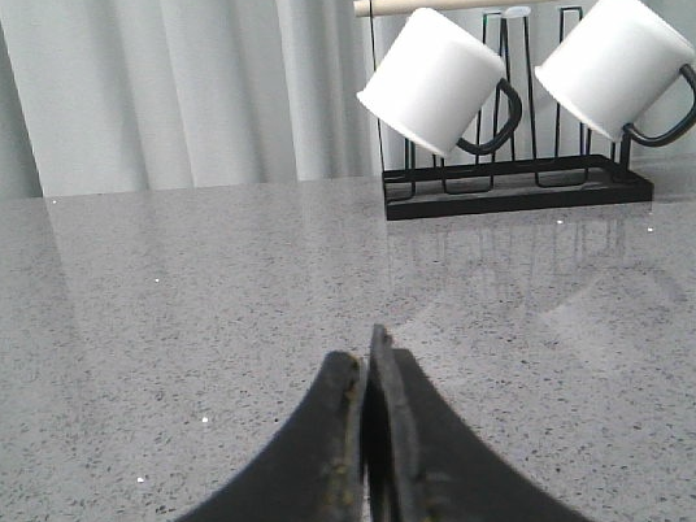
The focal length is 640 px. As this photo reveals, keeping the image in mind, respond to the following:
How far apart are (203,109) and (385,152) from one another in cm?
20.3

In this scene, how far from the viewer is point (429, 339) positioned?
1.132 feet

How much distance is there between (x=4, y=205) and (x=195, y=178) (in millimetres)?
212

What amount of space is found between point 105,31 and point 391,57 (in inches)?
13.71

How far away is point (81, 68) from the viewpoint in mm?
687

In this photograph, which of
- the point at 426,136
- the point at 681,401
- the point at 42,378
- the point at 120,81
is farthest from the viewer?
the point at 120,81

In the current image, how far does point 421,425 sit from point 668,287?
0.345 meters

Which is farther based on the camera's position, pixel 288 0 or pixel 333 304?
pixel 288 0

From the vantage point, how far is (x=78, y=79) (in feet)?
2.269

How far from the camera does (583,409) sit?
10.82 inches

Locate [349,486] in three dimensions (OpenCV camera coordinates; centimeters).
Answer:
(0.0, 2.6, 7.5)

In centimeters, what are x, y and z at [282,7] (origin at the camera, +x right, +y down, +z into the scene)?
(-6.8, -26.3, 65.8)

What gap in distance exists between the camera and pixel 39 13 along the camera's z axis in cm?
66.9

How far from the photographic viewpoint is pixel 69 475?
0.267 m

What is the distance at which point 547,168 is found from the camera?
0.645 meters

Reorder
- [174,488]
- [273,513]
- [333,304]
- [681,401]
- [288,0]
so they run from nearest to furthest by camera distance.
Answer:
[273,513]
[174,488]
[681,401]
[333,304]
[288,0]

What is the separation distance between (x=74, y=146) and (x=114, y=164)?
0.046 m

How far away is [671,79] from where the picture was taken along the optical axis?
48.5 centimetres

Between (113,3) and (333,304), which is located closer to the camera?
(333,304)

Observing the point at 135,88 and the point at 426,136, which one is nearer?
the point at 426,136

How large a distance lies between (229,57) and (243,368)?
443mm

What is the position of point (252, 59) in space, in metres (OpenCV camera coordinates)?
(-0.103, -0.218, 0.689)

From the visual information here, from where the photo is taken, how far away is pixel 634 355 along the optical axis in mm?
312
